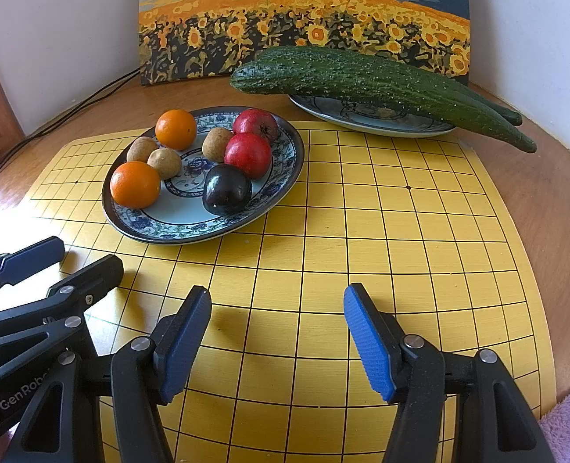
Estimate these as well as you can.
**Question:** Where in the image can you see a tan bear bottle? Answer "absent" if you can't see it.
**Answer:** absent

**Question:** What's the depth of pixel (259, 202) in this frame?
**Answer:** ~15.7 centimetres.

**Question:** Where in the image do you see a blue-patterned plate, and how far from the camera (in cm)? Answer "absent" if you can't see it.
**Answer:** (173, 228), 14.9 centimetres

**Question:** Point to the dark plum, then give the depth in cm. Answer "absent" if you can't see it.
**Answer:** (227, 189), 13.9 centimetres

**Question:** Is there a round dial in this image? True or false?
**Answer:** False.

